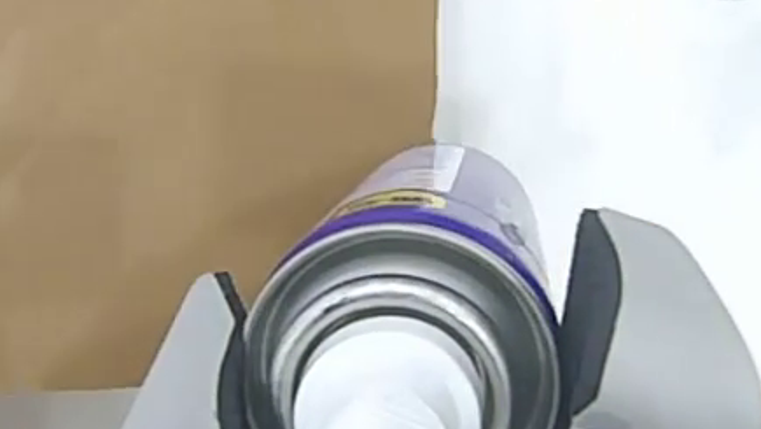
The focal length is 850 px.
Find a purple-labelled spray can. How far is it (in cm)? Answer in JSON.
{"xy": [429, 239], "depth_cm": 10.1}
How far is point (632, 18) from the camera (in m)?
0.303
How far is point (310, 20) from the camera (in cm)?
21.3
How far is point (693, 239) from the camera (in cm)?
30.0
